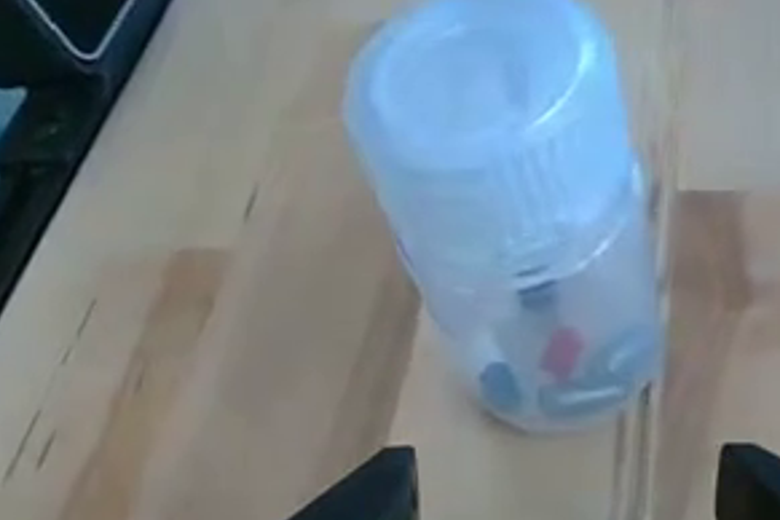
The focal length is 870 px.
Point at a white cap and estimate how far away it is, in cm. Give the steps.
Pixel: (486, 105)
Edges: (358, 153), (624, 102)
Span in pixels = √((624 - 358)² + (153 - 102)²) = 271 px
Real span ≈ 3.1 cm
Depth = focal length · real span / span in pixels = 870 · 3.1 / 271 = 10.0 cm
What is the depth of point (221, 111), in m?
0.199
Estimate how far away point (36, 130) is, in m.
0.203
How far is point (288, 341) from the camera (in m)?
0.156
